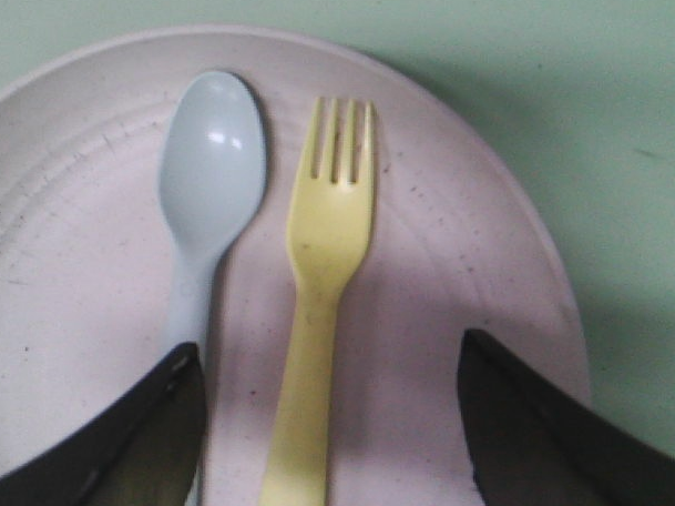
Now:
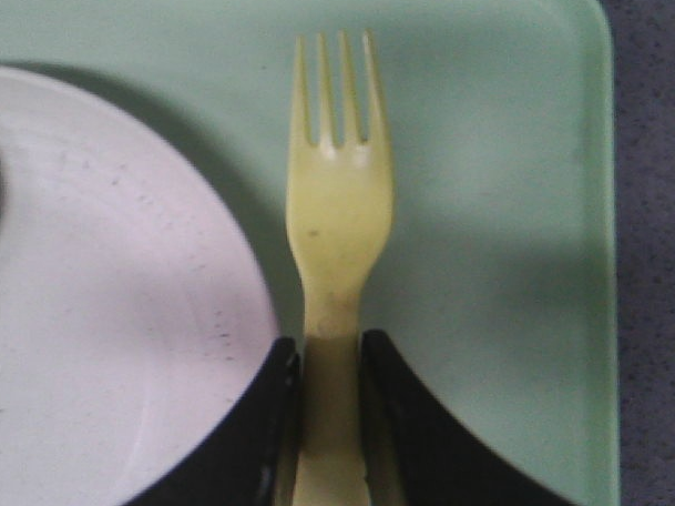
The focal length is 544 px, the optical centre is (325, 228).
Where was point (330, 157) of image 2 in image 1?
moved
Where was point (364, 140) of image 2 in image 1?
moved
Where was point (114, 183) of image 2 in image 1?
[385, 169]
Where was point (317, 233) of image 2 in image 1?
moved
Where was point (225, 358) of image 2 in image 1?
hidden
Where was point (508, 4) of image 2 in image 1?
out of view
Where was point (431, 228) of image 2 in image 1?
out of view
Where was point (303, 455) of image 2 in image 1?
on the gripper
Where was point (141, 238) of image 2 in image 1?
[402, 228]
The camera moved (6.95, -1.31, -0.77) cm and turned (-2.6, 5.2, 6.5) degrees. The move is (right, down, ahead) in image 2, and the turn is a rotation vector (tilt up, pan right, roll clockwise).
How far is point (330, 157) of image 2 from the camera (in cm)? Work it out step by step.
Match in image 1: it moved, so can't triangulate
Depth by eye ≈ 12.4 cm
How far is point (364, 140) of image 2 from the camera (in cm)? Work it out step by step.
Match in image 1: it moved, so can't triangulate
Depth by eye ≈ 12.6 cm
